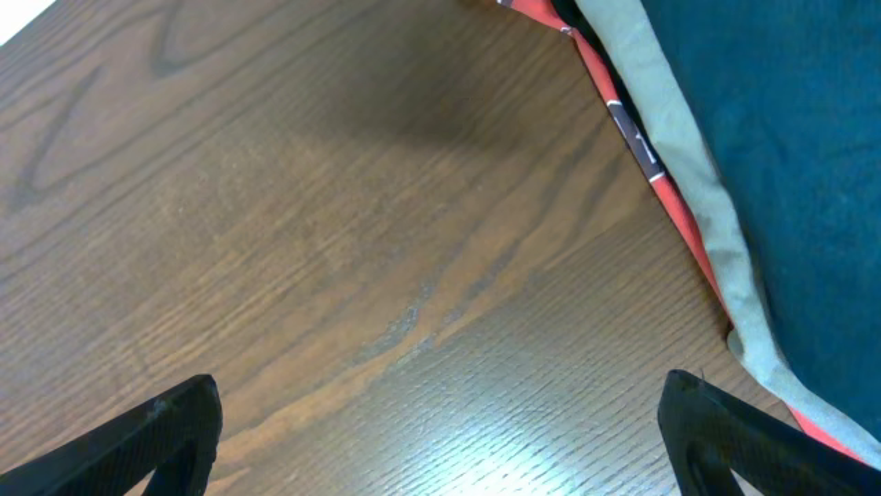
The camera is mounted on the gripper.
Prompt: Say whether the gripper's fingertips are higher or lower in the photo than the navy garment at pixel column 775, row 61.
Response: lower

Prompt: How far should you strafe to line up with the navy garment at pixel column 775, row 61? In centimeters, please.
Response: right 14.5

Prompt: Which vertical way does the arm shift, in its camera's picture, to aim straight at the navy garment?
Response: up

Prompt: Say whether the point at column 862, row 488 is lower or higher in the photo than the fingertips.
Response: lower

